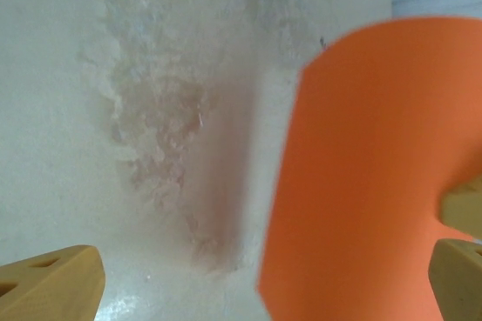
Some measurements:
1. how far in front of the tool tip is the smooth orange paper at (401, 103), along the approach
Approx. 97 millimetres.
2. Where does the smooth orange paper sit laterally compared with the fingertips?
For the smooth orange paper: 72 millimetres to the right.
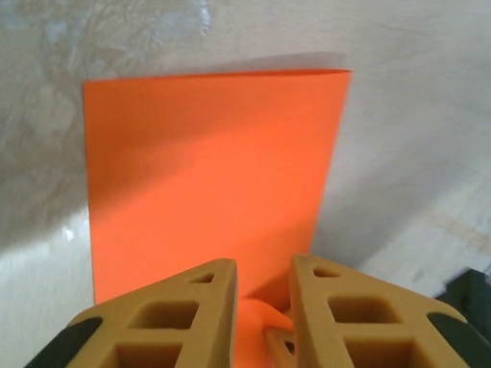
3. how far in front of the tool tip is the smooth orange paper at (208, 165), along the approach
Approx. 35 millimetres.
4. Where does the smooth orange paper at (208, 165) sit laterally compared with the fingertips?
For the smooth orange paper at (208, 165): 17 millimetres to the left.
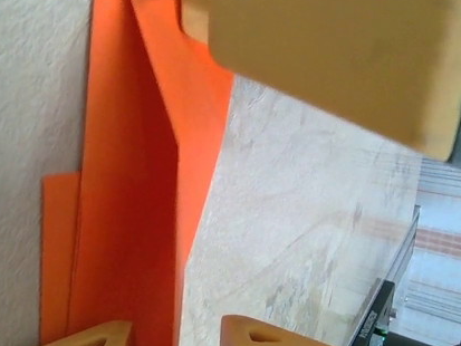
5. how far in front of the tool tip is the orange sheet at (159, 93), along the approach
Approx. 25 millimetres.
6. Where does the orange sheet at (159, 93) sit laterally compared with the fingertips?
For the orange sheet at (159, 93): 4 millimetres to the left.
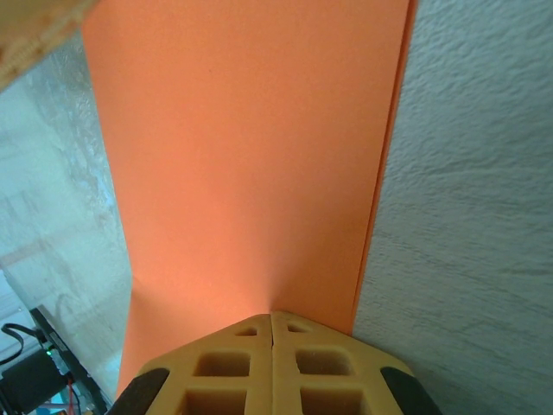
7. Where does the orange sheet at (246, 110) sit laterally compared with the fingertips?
For the orange sheet: 6 millimetres to the left.
